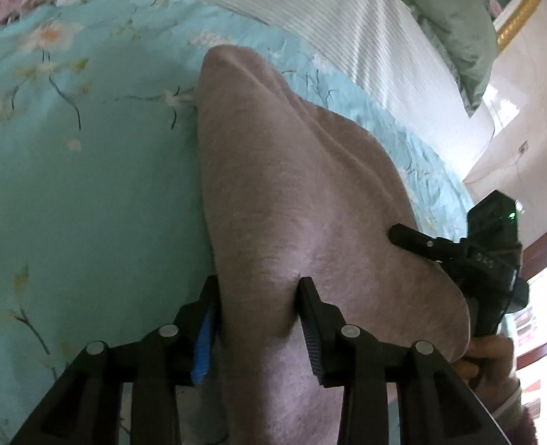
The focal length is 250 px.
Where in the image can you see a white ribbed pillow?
[346, 4]

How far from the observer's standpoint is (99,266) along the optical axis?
4.57 inches

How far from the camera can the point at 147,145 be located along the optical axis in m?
0.171

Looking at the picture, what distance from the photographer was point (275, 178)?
137 mm

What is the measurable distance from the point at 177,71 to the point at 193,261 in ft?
0.714

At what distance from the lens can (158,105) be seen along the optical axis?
0.644 feet

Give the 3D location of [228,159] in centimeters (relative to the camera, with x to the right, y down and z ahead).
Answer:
(-2.6, -3.6, 14.0)

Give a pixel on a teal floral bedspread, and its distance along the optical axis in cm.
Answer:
(59, 189), 12.0 cm

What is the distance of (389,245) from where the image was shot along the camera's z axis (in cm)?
21.0

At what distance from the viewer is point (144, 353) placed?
63 mm

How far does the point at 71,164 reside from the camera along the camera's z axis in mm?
131

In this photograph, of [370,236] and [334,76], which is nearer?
[370,236]

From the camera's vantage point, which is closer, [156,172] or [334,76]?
[156,172]

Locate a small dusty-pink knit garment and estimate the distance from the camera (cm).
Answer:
[289,197], 13.6 cm

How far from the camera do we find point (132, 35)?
0.221 meters

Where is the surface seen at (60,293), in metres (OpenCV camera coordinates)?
(-0.115, 0.040, 0.097)

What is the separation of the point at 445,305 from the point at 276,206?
189mm

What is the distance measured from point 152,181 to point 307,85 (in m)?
0.333

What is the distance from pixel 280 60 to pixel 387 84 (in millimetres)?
334
